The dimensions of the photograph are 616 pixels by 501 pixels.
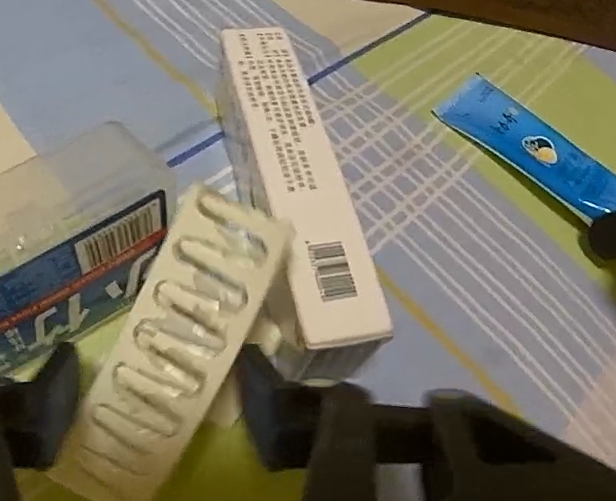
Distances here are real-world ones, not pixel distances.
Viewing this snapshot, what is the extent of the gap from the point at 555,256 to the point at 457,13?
0.155m

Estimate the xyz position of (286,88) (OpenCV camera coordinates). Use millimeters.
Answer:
(-6, -56, 201)

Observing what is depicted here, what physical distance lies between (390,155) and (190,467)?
0.150 meters

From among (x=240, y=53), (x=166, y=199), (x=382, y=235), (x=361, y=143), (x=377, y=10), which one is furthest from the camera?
(x=377, y=10)

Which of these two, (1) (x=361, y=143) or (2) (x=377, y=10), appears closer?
(1) (x=361, y=143)

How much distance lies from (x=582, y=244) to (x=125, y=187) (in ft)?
0.657

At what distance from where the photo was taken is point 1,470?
0.221ft

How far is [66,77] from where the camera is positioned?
0.233m

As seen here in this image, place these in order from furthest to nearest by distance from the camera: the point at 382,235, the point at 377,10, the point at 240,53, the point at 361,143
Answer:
1. the point at 377,10
2. the point at 361,143
3. the point at 382,235
4. the point at 240,53

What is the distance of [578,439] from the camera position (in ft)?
0.659

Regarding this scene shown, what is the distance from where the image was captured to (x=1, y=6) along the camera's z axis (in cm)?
24.8

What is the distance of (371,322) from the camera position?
0.538 feet

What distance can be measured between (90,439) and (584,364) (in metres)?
0.186

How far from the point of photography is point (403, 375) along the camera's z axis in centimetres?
20.0

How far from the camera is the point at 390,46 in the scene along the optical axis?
0.289 metres

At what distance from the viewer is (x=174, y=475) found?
16.5 cm

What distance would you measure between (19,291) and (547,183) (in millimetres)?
217

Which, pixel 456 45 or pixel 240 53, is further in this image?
pixel 456 45

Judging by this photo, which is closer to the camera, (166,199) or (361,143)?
(166,199)

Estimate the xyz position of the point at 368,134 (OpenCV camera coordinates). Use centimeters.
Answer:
(2.7, -4.9, 25.4)

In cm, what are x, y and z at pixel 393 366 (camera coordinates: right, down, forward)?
(3.0, 3.9, 20.1)

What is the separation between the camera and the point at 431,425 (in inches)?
3.73
